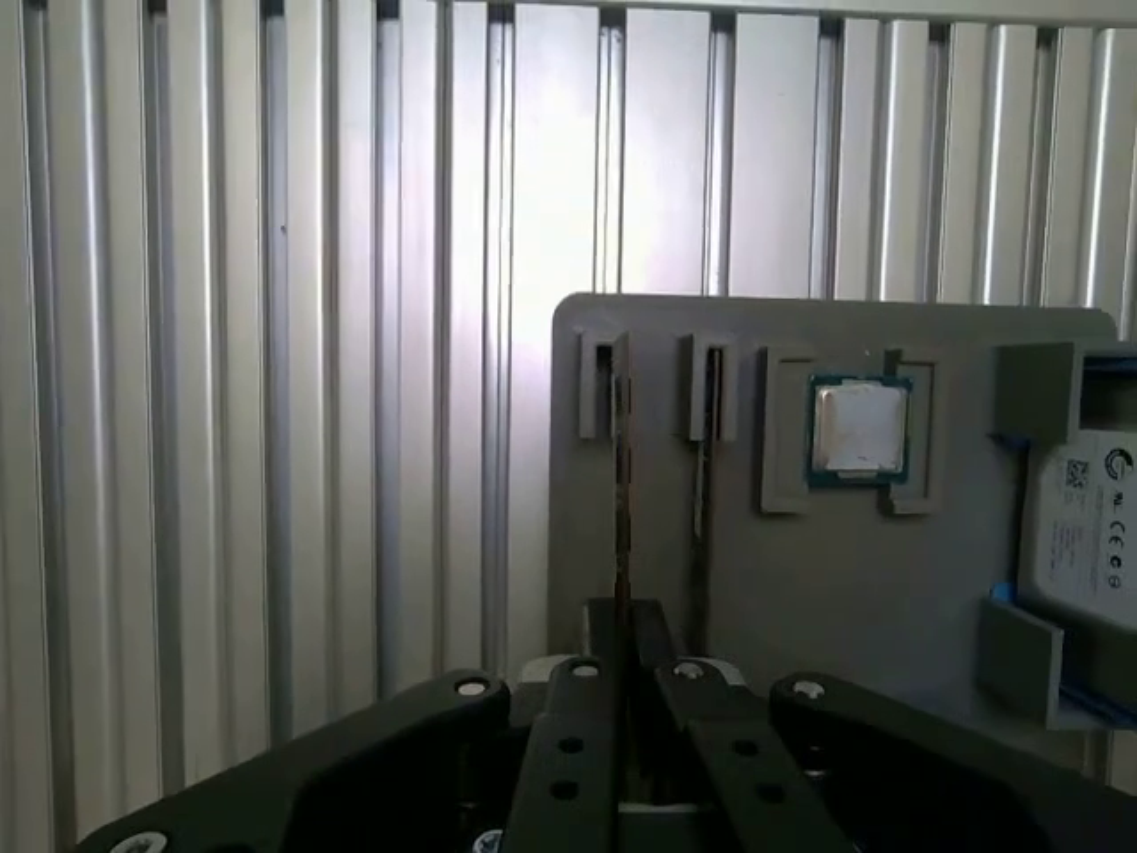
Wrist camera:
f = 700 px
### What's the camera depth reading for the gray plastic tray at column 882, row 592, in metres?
0.253

